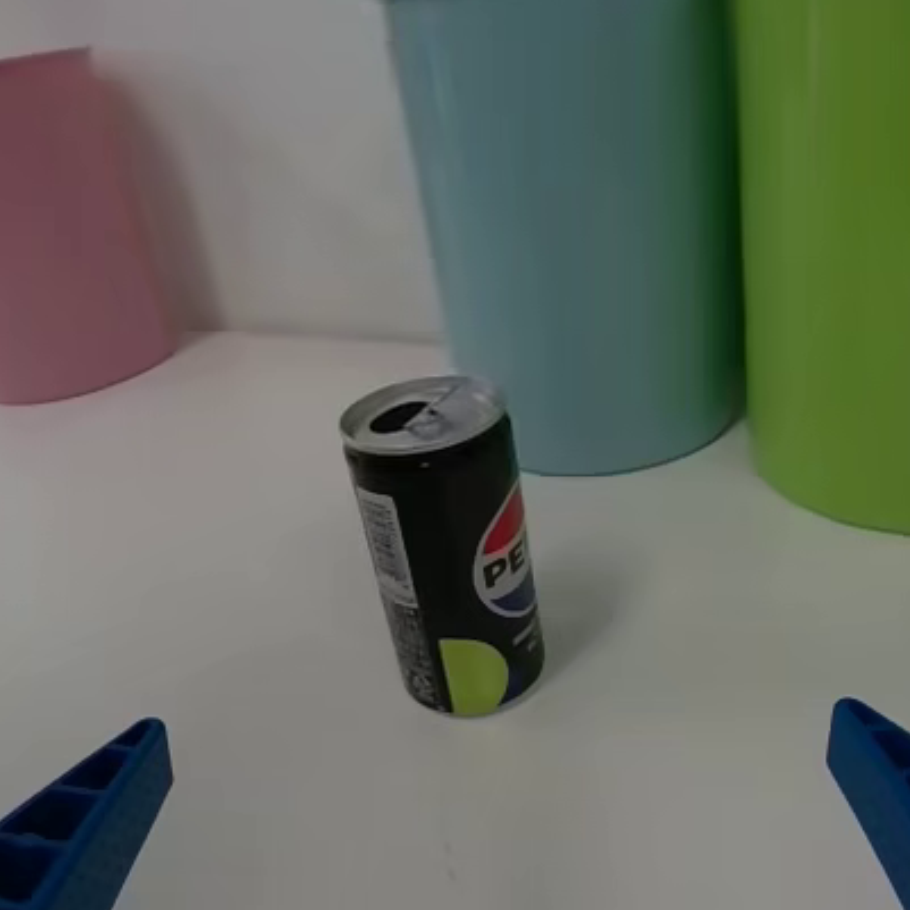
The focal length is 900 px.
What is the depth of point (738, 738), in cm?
27.6
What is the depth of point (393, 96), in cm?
55.5
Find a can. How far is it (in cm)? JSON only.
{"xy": [436, 484], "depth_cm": 25.8}
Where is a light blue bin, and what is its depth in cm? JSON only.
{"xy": [577, 171], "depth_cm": 36.3}
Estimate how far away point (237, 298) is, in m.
0.709
